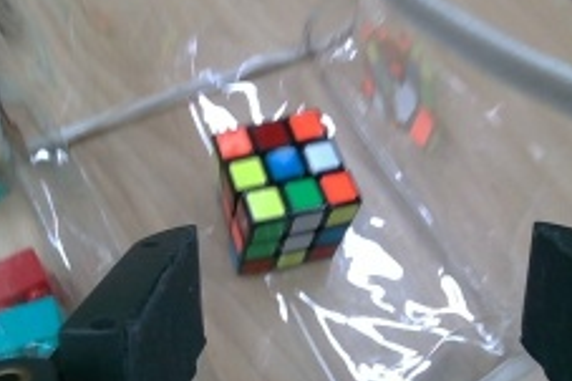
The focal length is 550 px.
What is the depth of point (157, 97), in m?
0.331
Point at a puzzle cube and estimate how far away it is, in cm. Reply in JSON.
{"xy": [288, 187], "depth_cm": 25.2}
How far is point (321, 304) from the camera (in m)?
0.289
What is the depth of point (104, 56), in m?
0.346
